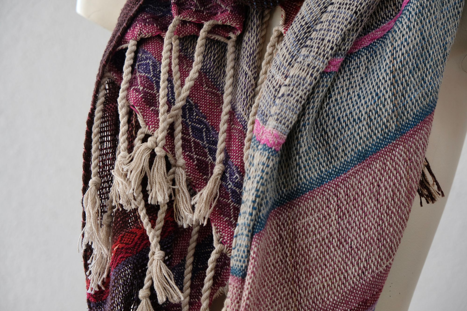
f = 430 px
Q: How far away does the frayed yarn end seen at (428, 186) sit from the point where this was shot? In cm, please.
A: 41.7 cm.
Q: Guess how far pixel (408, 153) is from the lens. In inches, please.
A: 14.5 in or so.
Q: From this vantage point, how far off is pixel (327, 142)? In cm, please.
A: The depth is 37.5 cm.
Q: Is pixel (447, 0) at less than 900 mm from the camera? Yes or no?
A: Yes.
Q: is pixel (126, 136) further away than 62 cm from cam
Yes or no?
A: No.
